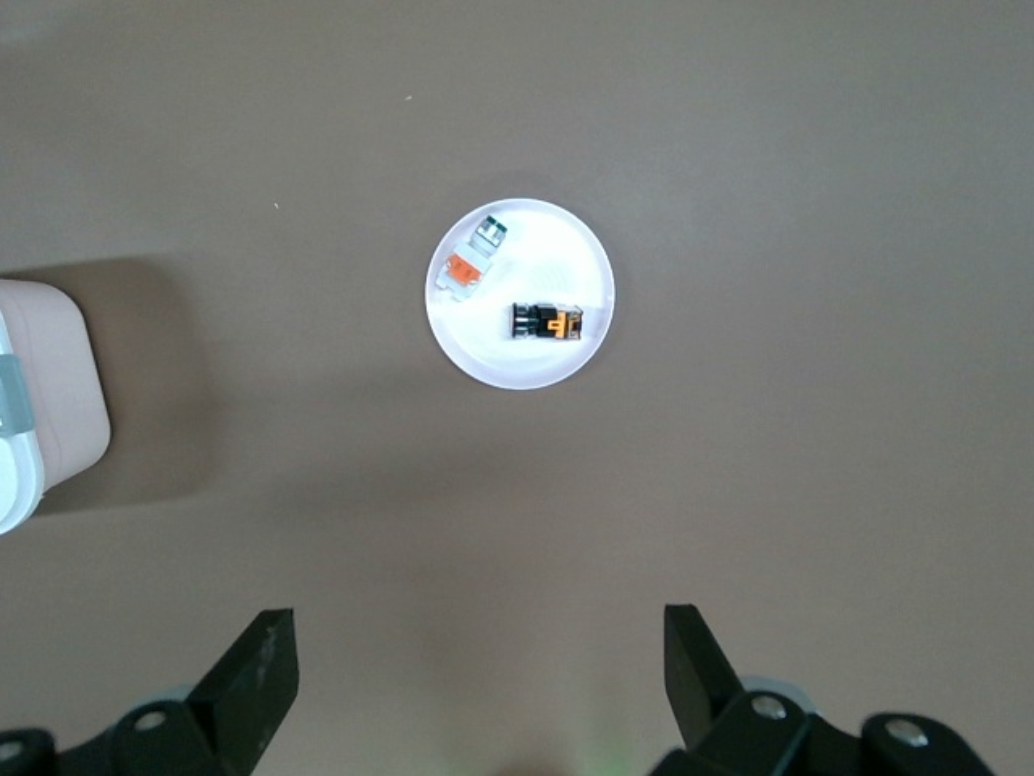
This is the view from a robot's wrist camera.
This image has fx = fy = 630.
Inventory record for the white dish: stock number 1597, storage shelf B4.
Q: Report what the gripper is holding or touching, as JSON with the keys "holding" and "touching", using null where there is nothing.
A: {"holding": null, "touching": null}
Q: Set the gripper width for the plate at (x=525, y=366): how wide is it? Give it in inches.
A: roughly 7.3 in
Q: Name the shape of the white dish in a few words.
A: Round, like a circle
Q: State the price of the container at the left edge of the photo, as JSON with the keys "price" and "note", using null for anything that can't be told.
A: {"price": null, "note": "The price can't be told from the photo."}
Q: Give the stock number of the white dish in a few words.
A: Stock number 1597
